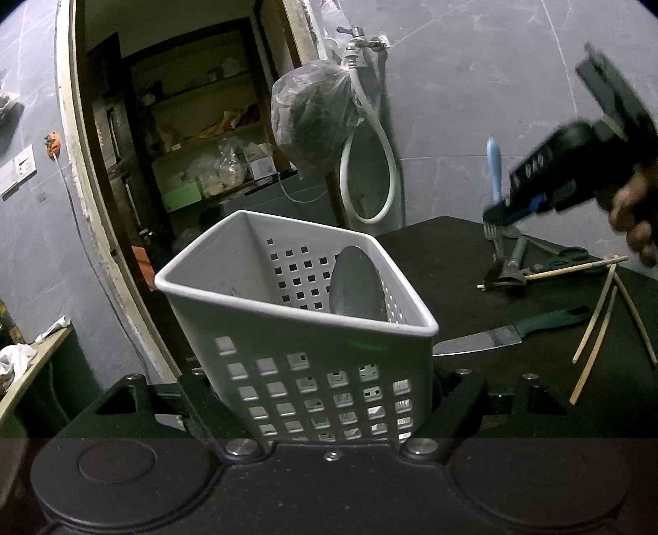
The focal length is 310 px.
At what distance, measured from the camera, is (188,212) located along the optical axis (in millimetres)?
1794

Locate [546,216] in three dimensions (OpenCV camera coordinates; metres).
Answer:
(0.356, -0.112, 0.419)

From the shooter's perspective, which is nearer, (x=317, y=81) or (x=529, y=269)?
(x=529, y=269)

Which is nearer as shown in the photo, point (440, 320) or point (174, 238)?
point (440, 320)

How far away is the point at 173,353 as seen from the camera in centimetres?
91.8

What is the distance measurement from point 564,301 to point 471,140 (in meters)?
0.380

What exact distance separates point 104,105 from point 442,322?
1807mm

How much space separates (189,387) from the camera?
0.086 metres

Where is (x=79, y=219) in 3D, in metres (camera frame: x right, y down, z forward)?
(-0.704, -0.177, 0.622)

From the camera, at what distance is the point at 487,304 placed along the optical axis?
12.99 inches

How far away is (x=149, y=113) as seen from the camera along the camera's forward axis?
152.3cm

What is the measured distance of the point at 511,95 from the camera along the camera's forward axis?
376 mm

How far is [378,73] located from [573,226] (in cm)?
62.7

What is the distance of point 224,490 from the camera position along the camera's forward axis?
0.044 metres

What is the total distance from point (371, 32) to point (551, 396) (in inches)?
34.91

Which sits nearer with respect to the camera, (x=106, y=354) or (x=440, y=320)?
(x=440, y=320)

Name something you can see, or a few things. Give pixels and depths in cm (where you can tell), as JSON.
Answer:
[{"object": "green-handled knife", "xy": [510, 333], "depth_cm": 27.0}, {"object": "white perforated basket", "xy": [296, 313]}, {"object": "grey spoon", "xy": [356, 284]}, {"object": "dark table", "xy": [452, 264], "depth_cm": 44.7}]

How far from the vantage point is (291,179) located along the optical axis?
3.789 feet
